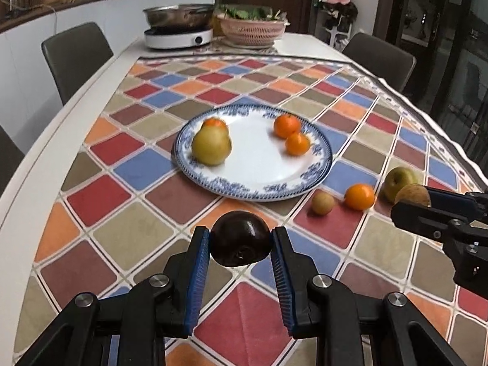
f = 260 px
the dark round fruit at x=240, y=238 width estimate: 3 centimetres
